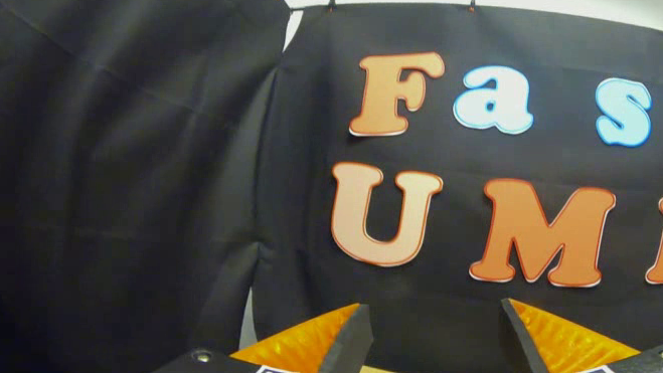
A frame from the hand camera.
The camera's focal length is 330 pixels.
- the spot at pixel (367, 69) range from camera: 28 in.
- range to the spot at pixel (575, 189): 20 in.
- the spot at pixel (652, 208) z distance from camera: 17 in.
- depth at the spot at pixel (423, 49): 26 in.
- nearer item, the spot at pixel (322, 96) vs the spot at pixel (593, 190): The spot at pixel (593, 190).
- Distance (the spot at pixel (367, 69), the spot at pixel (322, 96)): 5 in.
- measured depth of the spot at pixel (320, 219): 30 in.
